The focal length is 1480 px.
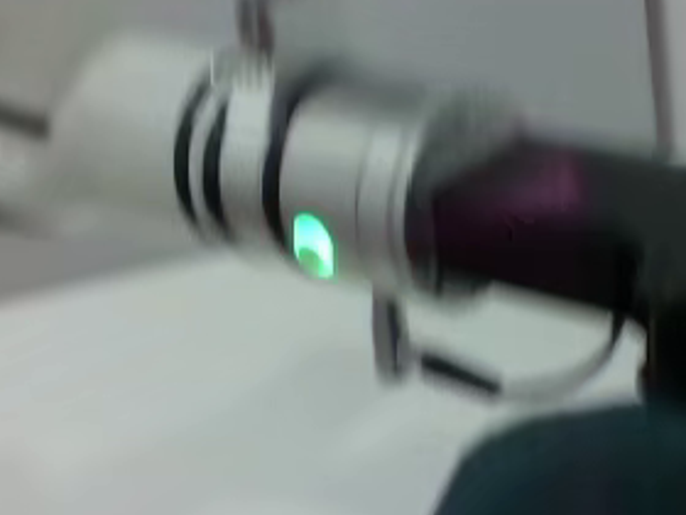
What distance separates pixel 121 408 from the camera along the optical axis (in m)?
0.666

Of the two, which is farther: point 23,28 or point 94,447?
point 94,447

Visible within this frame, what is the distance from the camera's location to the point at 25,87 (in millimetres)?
459

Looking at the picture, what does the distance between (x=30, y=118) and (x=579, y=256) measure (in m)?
0.181

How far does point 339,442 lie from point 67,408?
136 millimetres

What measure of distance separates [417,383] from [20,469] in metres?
0.172

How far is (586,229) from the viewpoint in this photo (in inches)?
14.91

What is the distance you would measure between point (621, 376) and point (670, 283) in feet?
0.877

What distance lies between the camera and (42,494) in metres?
0.621

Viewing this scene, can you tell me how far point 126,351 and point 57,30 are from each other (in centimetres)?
27.4

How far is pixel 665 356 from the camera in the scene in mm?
357

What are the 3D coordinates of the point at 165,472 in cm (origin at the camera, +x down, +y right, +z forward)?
(8.9, -7.3, 61.8)

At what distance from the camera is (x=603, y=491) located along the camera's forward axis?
35.2 centimetres

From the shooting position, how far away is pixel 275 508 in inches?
23.00

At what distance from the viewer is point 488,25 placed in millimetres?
1420

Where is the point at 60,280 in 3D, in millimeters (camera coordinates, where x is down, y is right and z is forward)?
(26, -306, 1634)

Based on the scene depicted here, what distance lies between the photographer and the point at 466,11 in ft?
4.630

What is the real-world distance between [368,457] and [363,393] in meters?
0.046

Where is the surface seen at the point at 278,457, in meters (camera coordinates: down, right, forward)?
(0.082, -0.027, 0.612)
